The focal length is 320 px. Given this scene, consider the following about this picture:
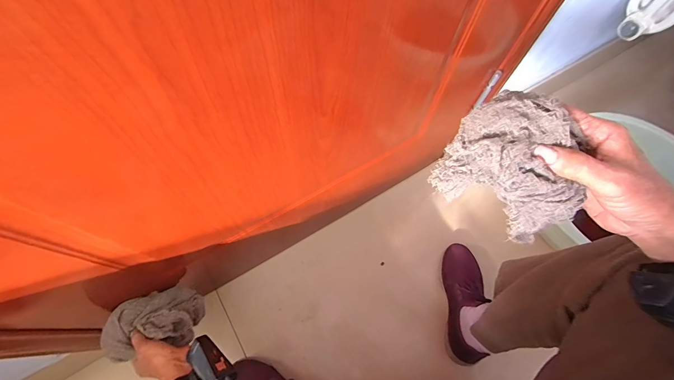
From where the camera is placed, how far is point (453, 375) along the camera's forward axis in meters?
0.688

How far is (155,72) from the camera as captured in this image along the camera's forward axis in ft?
0.734

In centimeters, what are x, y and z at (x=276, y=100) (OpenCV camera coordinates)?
(-6.0, -8.9, 31.8)

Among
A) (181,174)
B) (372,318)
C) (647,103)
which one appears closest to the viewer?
(181,174)

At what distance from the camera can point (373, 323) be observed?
2.432 feet

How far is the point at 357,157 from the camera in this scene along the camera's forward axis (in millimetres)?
561

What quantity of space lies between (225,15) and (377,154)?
1.325 ft

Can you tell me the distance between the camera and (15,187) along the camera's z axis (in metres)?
0.240

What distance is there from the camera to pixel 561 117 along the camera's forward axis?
239 millimetres

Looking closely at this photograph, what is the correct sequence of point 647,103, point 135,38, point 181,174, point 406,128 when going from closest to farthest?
1. point 135,38
2. point 181,174
3. point 406,128
4. point 647,103

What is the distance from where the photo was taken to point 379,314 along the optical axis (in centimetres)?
74.4

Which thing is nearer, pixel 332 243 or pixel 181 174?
pixel 181 174

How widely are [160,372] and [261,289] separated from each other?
1.025 feet

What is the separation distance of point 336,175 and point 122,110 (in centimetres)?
36.7

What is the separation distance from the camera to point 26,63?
17.9 centimetres

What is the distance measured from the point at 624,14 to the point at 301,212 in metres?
0.765

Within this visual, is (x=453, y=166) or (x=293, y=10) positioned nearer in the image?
(x=293, y=10)

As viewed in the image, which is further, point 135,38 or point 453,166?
point 453,166

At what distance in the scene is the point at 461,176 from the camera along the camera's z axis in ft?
0.882

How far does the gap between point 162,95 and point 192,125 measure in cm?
4.4

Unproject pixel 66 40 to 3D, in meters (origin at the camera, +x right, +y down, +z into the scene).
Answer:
(-0.151, -0.084, 0.180)

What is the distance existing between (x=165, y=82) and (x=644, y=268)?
42.3 centimetres

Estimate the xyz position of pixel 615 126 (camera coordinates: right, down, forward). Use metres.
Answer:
(0.213, -0.048, 0.246)
